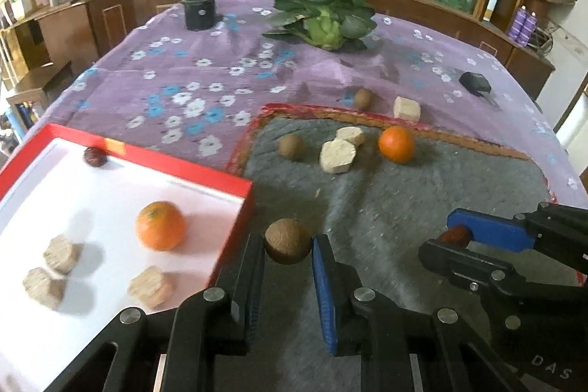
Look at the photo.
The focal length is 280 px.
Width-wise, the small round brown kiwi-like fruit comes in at 21 mm.
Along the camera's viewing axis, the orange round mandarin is 159 mm out.
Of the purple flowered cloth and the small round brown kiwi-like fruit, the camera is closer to the small round brown kiwi-like fruit.
